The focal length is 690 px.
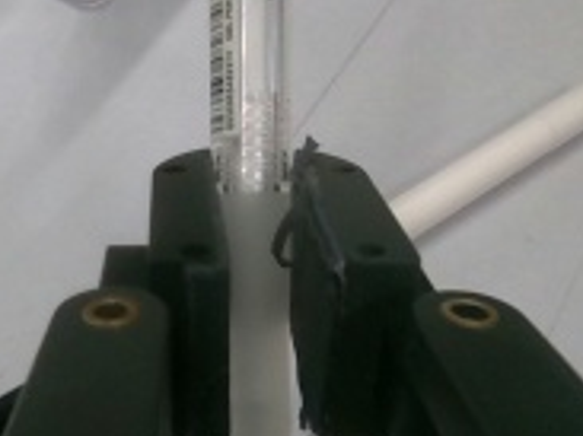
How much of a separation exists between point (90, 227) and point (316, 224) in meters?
0.13

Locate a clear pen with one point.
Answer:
[246, 87]

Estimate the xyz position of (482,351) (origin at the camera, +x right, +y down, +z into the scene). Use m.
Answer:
(0.020, 0.014, 0.076)

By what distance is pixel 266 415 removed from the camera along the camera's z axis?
0.317 ft

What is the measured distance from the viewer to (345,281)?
0.269 feet

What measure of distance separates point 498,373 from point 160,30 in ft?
0.65

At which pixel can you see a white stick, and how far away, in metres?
(504, 154), 0.212 metres

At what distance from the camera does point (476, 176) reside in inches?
8.19

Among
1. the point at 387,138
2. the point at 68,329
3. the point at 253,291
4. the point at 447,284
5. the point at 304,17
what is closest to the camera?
the point at 68,329

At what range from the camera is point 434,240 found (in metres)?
0.21

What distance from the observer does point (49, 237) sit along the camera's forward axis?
0.643 ft

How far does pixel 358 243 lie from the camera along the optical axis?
85mm

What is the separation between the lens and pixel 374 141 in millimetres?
223

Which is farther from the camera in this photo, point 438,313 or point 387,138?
point 387,138

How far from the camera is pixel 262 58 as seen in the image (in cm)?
9.2

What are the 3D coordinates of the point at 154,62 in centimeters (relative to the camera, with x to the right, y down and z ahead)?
(-4.6, -5.2, 23.2)

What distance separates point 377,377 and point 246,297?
2.1 centimetres

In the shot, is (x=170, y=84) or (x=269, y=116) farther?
(x=170, y=84)

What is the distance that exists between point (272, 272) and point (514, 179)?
144 millimetres
